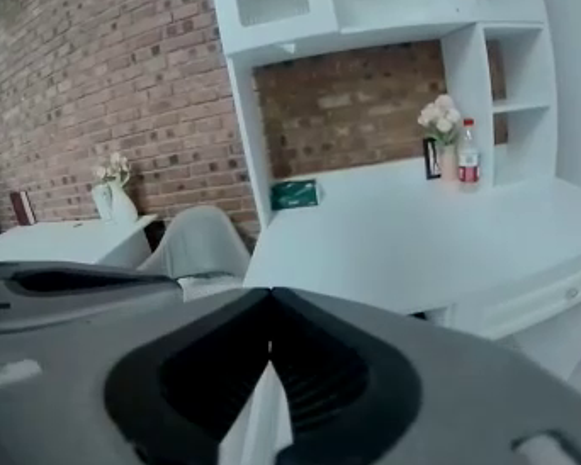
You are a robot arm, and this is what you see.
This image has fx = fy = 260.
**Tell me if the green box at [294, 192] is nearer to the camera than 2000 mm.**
Yep.

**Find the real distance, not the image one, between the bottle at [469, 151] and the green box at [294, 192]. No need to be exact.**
579 mm.

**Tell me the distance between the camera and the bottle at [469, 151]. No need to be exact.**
686 mm.

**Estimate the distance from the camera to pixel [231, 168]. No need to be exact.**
1022 mm.

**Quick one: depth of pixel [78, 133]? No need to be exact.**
959 mm.

